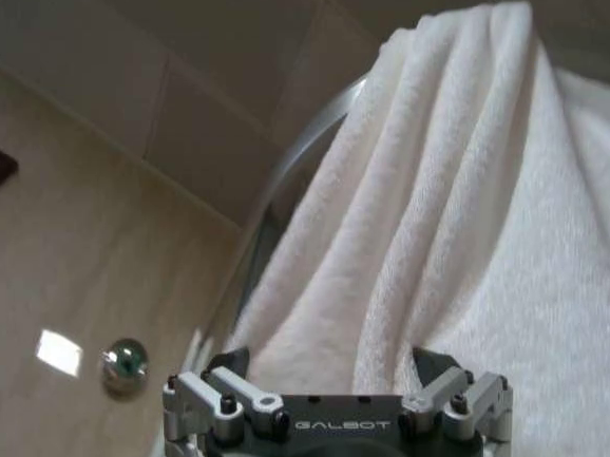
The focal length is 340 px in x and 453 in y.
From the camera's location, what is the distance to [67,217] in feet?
2.743

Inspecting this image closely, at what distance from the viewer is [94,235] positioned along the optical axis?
849mm

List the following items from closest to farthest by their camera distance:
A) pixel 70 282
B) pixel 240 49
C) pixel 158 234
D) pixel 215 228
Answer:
pixel 70 282, pixel 240 49, pixel 158 234, pixel 215 228

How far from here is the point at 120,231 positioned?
2.928 ft

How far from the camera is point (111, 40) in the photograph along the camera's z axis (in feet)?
2.917

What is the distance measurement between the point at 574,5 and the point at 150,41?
3.189ft

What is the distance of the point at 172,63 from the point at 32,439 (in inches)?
26.62

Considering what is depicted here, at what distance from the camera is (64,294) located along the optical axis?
0.744 metres

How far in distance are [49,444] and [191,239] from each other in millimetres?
490

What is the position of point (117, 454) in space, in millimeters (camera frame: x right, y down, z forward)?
(-354, 321, 642)

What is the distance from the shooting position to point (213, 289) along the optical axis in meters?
0.945

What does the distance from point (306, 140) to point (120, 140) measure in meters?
0.722

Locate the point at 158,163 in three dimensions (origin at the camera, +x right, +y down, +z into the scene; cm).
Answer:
(-43.5, -14.6, 103.7)

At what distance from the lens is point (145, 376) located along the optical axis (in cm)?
73.3

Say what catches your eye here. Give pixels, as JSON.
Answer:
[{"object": "towel", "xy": [448, 228]}]

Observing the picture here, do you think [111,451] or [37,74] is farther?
[37,74]

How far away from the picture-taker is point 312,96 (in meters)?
0.882
